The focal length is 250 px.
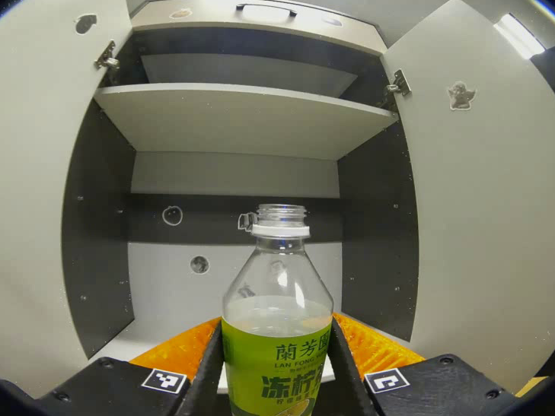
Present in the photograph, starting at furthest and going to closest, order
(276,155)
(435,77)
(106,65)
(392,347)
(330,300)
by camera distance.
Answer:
(276,155) > (435,77) > (106,65) > (330,300) > (392,347)

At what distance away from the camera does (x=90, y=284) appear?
24.7 cm

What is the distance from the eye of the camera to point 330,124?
39.2 centimetres

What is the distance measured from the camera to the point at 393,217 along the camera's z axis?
1.218 ft

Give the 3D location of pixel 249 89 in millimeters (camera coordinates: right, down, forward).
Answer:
(-39, -187, 300)

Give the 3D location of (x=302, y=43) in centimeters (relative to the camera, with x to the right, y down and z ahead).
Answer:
(4.5, -33.3, 33.9)

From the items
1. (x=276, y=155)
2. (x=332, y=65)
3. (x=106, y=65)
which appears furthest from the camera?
(x=276, y=155)

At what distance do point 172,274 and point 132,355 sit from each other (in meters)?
0.210

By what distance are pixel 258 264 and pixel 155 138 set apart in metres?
0.405

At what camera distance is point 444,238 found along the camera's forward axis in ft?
0.851

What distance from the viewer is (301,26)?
0.312 meters

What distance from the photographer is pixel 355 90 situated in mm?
452

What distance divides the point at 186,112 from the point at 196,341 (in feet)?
1.146

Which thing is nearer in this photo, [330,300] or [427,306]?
[330,300]

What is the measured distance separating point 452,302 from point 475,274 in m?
0.055

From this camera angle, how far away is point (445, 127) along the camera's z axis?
247 millimetres

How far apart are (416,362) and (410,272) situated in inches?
11.26

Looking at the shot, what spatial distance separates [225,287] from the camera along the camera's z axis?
0.465 meters

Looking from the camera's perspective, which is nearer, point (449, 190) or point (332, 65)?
point (449, 190)

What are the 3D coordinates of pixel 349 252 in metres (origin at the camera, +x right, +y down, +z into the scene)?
(0.158, 0.110, 0.512)

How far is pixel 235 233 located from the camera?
0.484m

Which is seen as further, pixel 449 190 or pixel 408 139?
pixel 408 139

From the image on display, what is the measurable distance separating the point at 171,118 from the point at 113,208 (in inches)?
7.94
